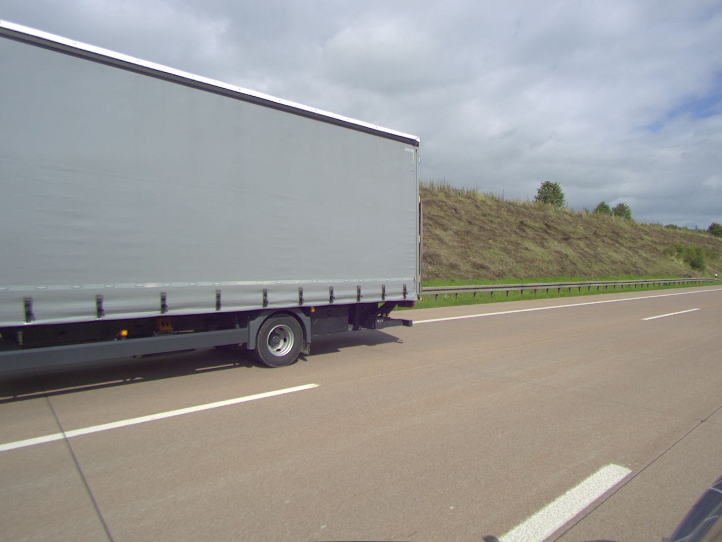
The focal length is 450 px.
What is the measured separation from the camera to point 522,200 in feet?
168

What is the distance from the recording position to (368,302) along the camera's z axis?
830 cm

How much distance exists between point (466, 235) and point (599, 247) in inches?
911

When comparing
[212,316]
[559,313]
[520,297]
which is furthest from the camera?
[520,297]

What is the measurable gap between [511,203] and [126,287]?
47.8m

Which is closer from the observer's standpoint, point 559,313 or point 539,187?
point 559,313

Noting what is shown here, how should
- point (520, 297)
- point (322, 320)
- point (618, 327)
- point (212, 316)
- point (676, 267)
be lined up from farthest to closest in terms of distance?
point (676, 267) → point (520, 297) → point (618, 327) → point (322, 320) → point (212, 316)

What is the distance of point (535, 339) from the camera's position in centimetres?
934

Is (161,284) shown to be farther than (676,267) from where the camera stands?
No

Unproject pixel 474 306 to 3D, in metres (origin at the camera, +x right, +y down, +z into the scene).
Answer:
(4.34, 1.33, 17.18)

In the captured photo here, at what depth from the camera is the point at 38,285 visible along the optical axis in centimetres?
471

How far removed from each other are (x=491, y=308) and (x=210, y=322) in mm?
12257

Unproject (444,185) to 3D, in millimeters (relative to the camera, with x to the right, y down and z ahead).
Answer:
(7910, -7716, 42136)

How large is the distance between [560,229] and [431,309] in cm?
3617

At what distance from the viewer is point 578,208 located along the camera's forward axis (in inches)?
2398

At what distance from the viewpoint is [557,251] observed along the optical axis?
128ft

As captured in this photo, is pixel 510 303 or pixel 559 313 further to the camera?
pixel 510 303

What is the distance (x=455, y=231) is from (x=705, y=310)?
58.9ft

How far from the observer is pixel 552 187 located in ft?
220

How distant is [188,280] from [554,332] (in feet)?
27.1

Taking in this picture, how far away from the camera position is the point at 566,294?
80.2 feet

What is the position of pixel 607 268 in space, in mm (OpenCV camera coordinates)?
(22604, -177, 41001)

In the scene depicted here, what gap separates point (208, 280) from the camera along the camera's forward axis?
5898mm
